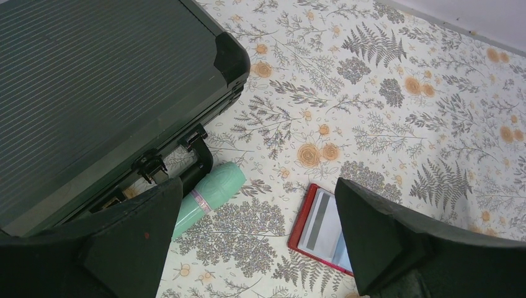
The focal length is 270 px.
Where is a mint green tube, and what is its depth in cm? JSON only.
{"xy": [219, 184], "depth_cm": 33.9}
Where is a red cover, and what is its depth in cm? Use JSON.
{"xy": [312, 187], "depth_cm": 41.3}
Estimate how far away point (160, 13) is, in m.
0.294
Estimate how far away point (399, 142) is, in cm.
49.4
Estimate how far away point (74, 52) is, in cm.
26.0
